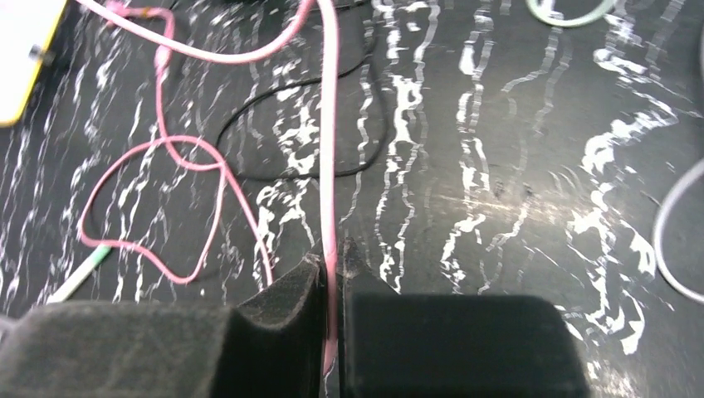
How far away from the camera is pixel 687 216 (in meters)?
0.234

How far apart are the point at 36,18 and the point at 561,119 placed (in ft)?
2.280

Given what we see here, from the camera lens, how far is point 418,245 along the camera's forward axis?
0.985 ft

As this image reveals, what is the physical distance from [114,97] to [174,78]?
0.363 ft

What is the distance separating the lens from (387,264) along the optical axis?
0.308 meters

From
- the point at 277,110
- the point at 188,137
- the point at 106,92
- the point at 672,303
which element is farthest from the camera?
the point at 106,92

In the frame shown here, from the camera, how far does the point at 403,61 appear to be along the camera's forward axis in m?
0.329

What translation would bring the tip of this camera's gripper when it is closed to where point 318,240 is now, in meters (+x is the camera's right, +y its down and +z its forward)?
(-0.024, 0.018, 0.187)

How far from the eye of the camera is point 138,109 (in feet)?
1.521

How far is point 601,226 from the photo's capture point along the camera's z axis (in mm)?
252

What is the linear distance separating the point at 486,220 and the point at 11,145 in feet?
2.362

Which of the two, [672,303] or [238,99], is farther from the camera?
[238,99]

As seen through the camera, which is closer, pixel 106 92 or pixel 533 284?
pixel 533 284

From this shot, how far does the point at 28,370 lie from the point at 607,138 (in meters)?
0.317

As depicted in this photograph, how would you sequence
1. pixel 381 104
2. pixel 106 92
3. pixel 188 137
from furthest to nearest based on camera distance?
pixel 106 92 → pixel 188 137 → pixel 381 104

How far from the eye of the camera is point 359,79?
0.344 meters

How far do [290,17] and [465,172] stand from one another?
0.256m

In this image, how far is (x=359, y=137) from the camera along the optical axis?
0.335 meters

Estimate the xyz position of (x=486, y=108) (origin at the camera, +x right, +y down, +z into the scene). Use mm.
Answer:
(110, -78, 295)

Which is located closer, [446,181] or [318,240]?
[446,181]

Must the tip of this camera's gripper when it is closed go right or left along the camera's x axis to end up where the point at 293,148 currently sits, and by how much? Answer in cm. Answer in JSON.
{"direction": "left", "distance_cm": 5.2}

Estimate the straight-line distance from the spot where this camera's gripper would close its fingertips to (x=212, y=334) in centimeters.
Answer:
11.0

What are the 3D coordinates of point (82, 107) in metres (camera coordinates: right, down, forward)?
(-0.387, -0.137, 0.510)

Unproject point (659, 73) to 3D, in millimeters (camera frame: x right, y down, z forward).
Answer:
(217, -92, 252)

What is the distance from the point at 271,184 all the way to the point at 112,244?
0.785 ft

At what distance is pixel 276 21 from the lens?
1.295 ft

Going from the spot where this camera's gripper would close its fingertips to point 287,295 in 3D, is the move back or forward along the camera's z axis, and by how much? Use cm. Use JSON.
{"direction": "back", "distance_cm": 6.4}
